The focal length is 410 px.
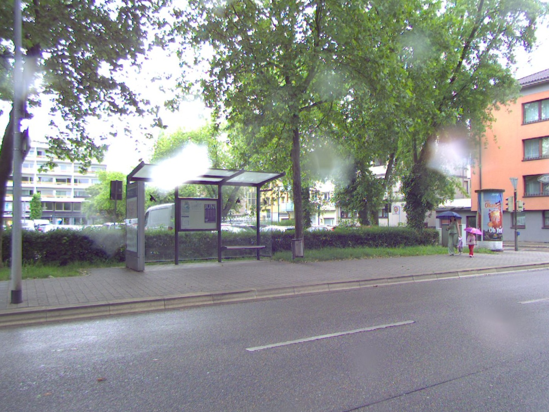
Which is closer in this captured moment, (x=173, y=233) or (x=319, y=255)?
(x=173, y=233)

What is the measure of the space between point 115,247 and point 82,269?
3.03m

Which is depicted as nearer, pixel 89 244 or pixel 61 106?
pixel 89 244

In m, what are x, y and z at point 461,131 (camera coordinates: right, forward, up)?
(7.95, 17.89, 3.06)

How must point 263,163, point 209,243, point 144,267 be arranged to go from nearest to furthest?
point 144,267, point 209,243, point 263,163

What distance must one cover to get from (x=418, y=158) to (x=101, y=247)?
1582cm

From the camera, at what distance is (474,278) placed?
1114 cm

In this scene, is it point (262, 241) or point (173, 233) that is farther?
point (262, 241)

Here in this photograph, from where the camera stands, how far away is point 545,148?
3254 centimetres

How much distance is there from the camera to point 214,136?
148 ft

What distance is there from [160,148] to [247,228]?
2682cm

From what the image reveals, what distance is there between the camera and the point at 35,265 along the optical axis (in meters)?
10.4

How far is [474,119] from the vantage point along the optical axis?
18413 mm

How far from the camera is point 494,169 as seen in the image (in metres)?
35.1

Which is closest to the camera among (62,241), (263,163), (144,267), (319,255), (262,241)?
(144,267)

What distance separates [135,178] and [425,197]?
1520 cm

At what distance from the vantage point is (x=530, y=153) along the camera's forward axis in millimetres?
33591

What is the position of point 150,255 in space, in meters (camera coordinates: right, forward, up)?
(-4.39, 14.26, -1.69)

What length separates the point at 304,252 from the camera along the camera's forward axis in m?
14.4

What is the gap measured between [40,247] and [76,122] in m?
5.04

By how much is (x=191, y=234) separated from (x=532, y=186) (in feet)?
95.8

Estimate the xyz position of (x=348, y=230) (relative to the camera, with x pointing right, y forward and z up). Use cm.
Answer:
(340, 1915, -110)

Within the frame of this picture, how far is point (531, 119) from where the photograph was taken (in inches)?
1302
